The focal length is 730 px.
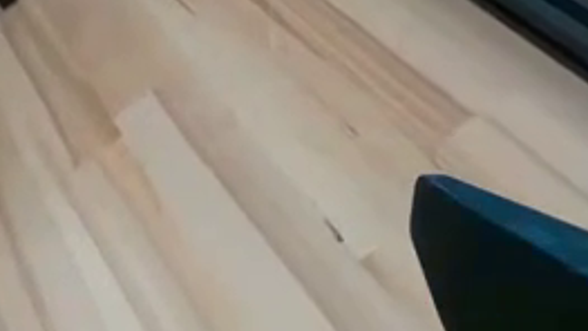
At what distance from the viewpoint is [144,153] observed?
32.2cm

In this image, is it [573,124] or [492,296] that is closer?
[492,296]

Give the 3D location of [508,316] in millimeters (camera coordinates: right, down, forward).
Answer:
(24, 17, 95)

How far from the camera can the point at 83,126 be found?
1.105 feet

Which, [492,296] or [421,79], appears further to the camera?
[421,79]

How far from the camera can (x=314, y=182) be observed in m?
0.301

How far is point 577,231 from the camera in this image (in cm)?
9.5

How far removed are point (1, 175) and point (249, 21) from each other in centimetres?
14.1

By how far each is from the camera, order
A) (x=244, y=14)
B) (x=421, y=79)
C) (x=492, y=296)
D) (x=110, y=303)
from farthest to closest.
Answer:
(x=244, y=14), (x=421, y=79), (x=110, y=303), (x=492, y=296)

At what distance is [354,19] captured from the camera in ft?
1.107

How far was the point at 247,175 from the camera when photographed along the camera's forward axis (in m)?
0.307

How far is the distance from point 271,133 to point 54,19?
0.497 ft

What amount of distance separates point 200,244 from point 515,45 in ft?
0.494

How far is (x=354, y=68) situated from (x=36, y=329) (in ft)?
0.568

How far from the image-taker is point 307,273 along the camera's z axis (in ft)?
0.925

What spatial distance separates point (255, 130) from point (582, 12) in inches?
5.24

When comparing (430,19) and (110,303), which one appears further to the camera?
(430,19)

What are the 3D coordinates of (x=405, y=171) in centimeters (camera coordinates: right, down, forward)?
(4.1, 0.1, 29.6)

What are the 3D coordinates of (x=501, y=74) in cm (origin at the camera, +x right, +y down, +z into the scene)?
(8.0, -3.7, 30.8)

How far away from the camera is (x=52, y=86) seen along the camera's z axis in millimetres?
354

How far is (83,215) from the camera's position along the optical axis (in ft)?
1.025

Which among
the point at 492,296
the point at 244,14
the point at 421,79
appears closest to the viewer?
the point at 492,296

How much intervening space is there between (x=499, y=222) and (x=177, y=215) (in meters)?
0.221
